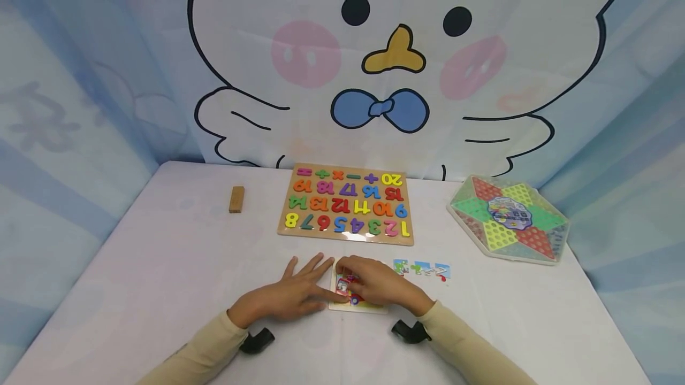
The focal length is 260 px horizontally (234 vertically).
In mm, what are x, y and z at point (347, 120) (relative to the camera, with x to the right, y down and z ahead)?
(15, -175, 555)

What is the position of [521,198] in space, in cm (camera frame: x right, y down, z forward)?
(45.7, 1.2, 65.5)

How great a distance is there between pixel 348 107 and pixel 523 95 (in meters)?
0.342

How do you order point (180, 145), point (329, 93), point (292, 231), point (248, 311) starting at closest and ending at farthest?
1. point (248, 311)
2. point (329, 93)
3. point (292, 231)
4. point (180, 145)

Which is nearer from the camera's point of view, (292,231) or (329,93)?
(329,93)

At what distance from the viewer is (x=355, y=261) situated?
0.467 m

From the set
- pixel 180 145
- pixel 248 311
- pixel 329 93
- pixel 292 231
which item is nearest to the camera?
pixel 248 311

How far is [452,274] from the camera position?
1.739 ft

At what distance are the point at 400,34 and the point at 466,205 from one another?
1.435ft

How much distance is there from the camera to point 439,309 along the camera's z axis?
39.3cm

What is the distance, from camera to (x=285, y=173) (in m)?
0.673

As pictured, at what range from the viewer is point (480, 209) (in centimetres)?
62.8

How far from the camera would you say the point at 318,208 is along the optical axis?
60.6 centimetres

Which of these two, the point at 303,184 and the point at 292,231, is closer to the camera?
the point at 292,231

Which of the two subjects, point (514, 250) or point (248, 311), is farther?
point (514, 250)

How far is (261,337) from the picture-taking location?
413mm

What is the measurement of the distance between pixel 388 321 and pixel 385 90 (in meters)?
0.480

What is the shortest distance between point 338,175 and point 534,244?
48.2 cm

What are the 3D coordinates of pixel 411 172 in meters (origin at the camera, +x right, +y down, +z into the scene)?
(0.188, -0.066, 0.686)

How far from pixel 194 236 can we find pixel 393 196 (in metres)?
0.458

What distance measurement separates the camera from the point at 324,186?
2.128 feet

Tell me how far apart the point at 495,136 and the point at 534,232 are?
26.0cm

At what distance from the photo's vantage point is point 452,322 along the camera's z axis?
0.380 m
